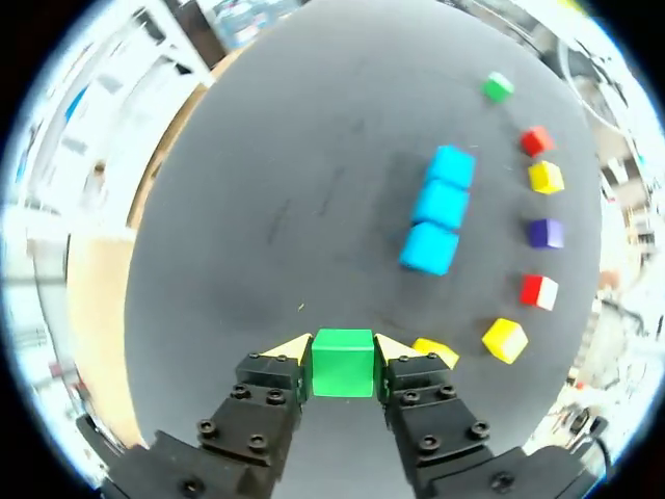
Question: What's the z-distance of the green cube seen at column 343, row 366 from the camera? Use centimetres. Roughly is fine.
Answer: Measured from the camera, the green cube seen at column 343, row 366 is 9 centimetres away.

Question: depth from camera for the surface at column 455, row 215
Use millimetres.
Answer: From the viewpoint of this photo, the surface at column 455, row 215 is 150 millimetres away.

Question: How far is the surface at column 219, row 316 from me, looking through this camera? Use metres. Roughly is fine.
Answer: The range from the camera to the surface at column 219, row 316 is 0.18 metres.

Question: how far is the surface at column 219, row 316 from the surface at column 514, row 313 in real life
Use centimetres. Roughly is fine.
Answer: The straight-line distance between the surface at column 514, row 313 and the surface at column 219, row 316 is 30 centimetres.

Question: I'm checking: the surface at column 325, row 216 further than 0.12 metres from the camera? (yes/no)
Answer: yes

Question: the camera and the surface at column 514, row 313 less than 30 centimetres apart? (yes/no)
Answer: yes

